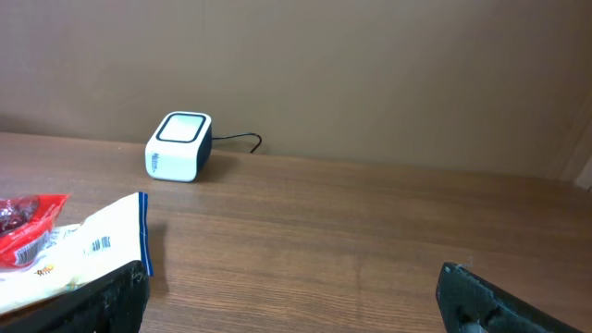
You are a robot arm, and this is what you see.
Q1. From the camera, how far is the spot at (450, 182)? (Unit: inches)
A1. 22.2 inches

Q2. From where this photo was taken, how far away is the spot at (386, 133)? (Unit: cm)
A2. 60.5 centimetres

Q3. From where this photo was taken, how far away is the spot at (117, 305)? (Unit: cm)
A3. 7.8 centimetres

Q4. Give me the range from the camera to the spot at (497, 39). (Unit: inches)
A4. 20.2 inches

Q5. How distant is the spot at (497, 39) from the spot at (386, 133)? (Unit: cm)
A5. 24.4 centimetres

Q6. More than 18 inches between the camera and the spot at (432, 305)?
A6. nope

